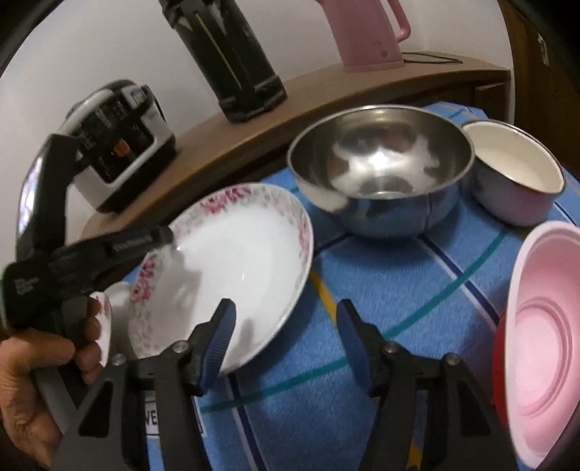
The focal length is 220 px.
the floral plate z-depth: 0.181 m
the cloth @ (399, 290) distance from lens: 0.121 m
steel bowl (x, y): (381, 170)
